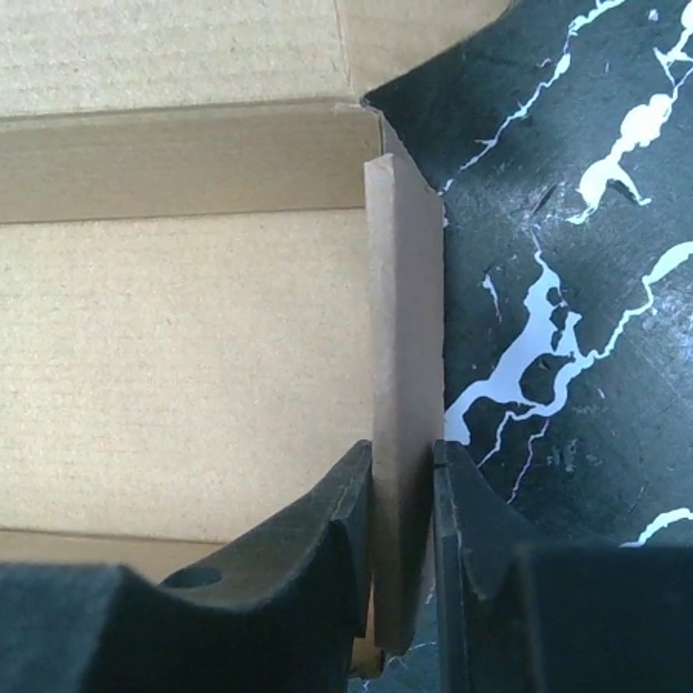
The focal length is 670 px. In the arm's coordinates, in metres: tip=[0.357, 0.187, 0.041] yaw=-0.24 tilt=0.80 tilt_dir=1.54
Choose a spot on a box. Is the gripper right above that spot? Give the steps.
Box: pixel (112, 214)
Where the gripper would land: (424, 436)
Offset right in the image: about -0.084 m
Offset up in the image: about 0.059 m
Image right, in the arm's axes = (cos(yaw), sin(yaw)) = (cos(-0.24), sin(-0.24)) = (0.971, -0.238)
Image up, in the arm's axes = (-sin(yaw), cos(yaw)) = (0.238, 0.971)
Move = offset right * image right + offset up * image up = -0.084 * (0.971, -0.238) + 0.059 * (0.238, 0.971) = (-0.068, 0.077) m
New position = tip + move = (0.357, 0.187) + (-0.068, 0.077) = (0.289, 0.264) m
Distance to move = sqrt((-0.068)^2 + 0.077^2) = 0.103 m
Lined up (within 0.02 m)? 0.103 >= 0.02, so no
